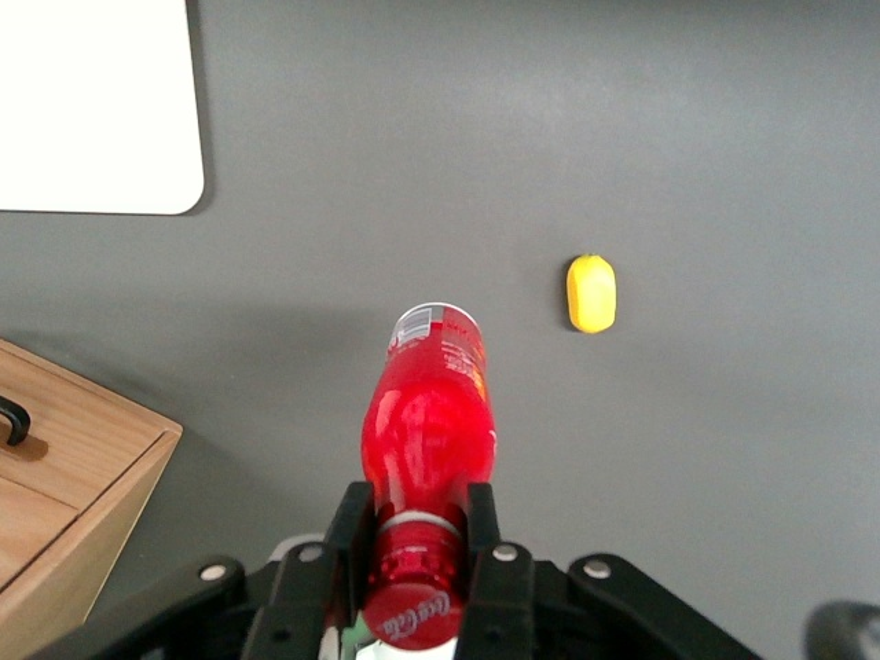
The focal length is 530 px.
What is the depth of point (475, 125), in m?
0.517
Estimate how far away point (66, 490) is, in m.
0.443
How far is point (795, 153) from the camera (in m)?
0.540
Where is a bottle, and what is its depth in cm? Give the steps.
Location: (428, 411)
Edge pixels: (365, 477), (490, 477)
Apparent span = 490 - 365 = 125 px
Actual span ≈ 4.2 cm
Distance = focal length * actual span / apparent span = 530 * 4.2 / 125 = 17.8 cm
